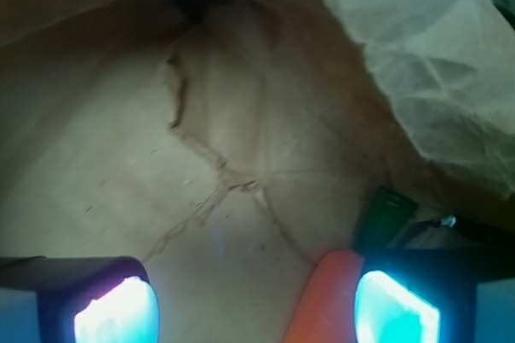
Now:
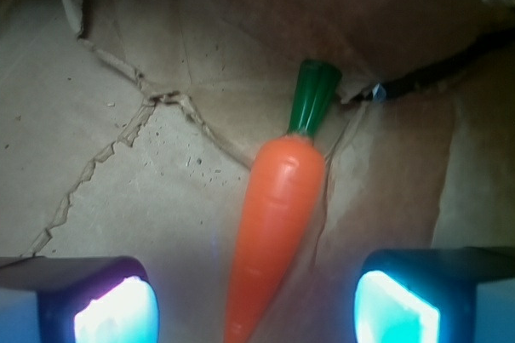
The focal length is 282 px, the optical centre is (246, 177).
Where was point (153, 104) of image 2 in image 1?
[229, 189]
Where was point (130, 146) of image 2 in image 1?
[202, 226]
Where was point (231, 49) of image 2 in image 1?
[309, 141]
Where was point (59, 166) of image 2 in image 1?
[135, 234]
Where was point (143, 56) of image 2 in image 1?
[225, 141]
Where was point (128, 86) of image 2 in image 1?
[206, 165]
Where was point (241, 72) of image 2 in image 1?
[315, 166]
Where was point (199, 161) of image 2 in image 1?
[262, 247]
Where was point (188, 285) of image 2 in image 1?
out of view
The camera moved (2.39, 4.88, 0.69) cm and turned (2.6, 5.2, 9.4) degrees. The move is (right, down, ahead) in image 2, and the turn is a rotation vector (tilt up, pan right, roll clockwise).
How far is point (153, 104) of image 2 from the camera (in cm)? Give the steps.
Match in image 1: (229, 189)
Lens distortion: small
With the camera's turn undone = (229, 189) rotated by (-2.6, -5.2, -9.4) degrees = (206, 207)
Disparity in y = 207 - 104 = 103 px
Pixels from centre = 207 - 177 = 30 px
Depth = (focal length * move down - pixels from centre * move ahead) / disparity = (282 * 4.88 - 30 * 0.69) / 103 = (1376.16 - 20.7) / 103 = 1355.46 / 103 = 13.2 cm
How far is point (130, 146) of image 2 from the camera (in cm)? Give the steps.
Match in image 1: (202, 226)
Lens distortion: small
With the camera's turn undone = (202, 226) rotated by (-2.6, -5.2, -9.4) degrees = (185, 249)
Disparity in y = 249 - 146 = 103 px
Pixels from centre = 249 - 177 = 72 px
Depth = (focal length * move down - pixels from centre * move ahead) / disparity = (282 * 4.88 - 72 * 0.69) / 103 = (1376.16 - 49.68) / 103 = 1326.48 / 103 = 12.9 cm
